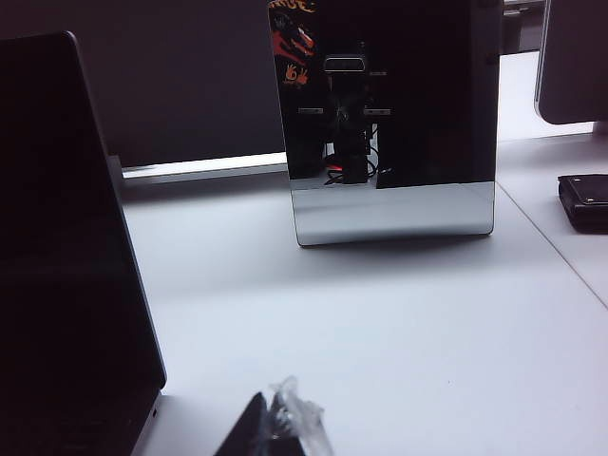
The nearer to the camera, of the grey-framed screen @ 389,123 and the spot at pixel 216,25, is the grey-framed screen @ 389,123.
The estimated depth of the spot at pixel 251,177 from the camera is 66.2 cm.
The spot at pixel 560,245 sits 40.3 cm from the camera.
The actual distance between the grey-framed screen @ 389,123 and the spot at pixel 560,245 is close to 19.6 cm.
When the spot at pixel 254,300 and the spot at pixel 23,142 are compared by camera distance, the farther is the spot at pixel 254,300.
Judging by eye, the spot at pixel 491,37 is 36.1 cm from the camera.
The spot at pixel 216,25 lies at a distance from the spot at pixel 486,62 of about 38.1 cm.
